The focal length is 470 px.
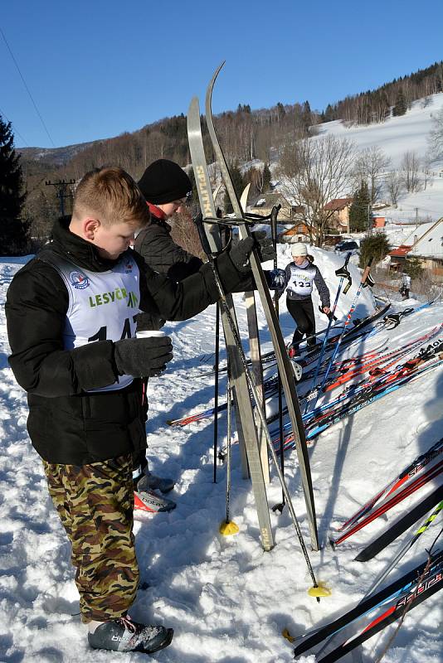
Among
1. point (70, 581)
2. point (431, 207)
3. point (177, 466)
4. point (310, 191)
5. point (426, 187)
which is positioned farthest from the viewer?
point (426, 187)

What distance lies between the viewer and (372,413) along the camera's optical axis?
399cm

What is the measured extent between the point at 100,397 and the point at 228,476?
4.24 ft

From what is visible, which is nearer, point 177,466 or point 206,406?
point 177,466

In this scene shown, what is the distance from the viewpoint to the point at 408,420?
3.50 metres

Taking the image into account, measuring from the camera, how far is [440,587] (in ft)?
6.93

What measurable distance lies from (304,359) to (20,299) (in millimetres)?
5263

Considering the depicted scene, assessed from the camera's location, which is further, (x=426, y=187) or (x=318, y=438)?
(x=426, y=187)

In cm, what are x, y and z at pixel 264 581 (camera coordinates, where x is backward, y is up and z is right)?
(-246, -130, 22)

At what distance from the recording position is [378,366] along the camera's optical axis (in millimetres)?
5145

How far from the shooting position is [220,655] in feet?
6.69

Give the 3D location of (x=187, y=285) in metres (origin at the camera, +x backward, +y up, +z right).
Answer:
(-2.43, 0.24, -0.18)

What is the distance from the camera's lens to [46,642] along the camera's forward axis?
2.10 meters

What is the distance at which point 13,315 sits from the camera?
1.68 meters

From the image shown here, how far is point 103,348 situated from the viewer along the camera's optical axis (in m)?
1.70

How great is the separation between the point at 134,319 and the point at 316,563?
163 centimetres

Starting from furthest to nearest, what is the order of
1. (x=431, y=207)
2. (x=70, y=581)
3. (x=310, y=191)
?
(x=431, y=207) > (x=310, y=191) > (x=70, y=581)

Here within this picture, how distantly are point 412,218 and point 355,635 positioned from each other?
223 feet

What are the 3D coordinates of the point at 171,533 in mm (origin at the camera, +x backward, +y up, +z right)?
(-2947, -1261, -313)

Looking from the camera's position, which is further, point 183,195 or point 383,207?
point 383,207

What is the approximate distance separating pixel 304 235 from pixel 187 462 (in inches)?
1518

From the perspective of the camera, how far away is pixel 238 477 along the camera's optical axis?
356 cm

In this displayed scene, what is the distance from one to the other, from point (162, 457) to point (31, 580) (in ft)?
5.20
